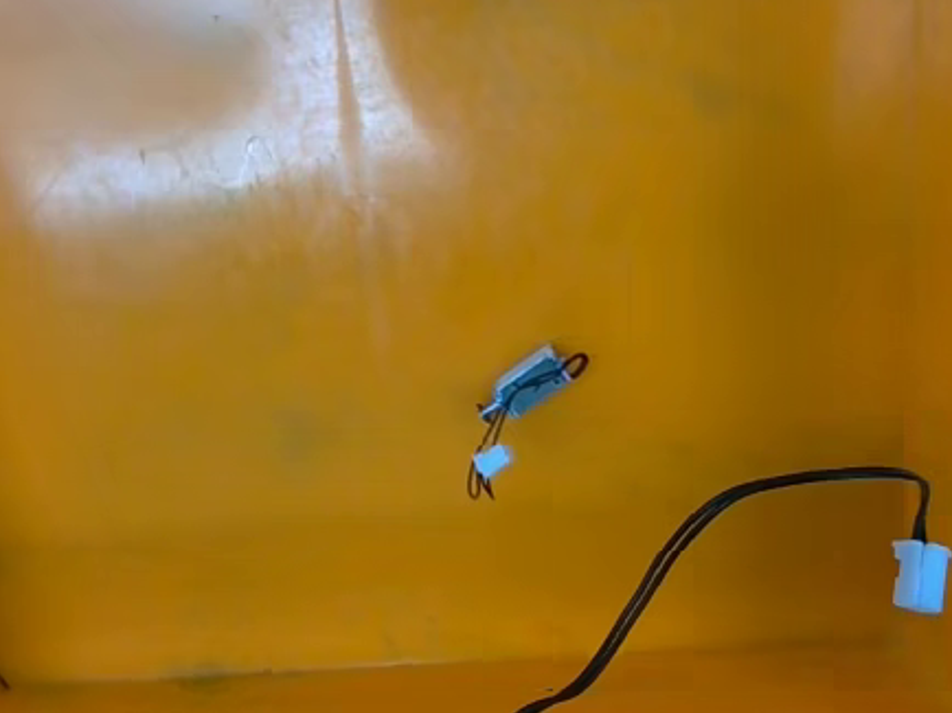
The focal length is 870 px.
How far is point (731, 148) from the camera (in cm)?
23.3
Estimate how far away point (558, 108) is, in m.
0.232
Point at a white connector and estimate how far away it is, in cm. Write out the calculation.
Position in the image: (920, 575)
Edges: (922, 540), (922, 615)
Apparent size = 615 − 540 = 75 px
Actual size ≈ 2.2 cm
Distance from the camera = focal length × actual size ÷ apparent size = 870 × 2.2 ÷ 75 = 25.5 cm
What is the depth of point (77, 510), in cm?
27.1
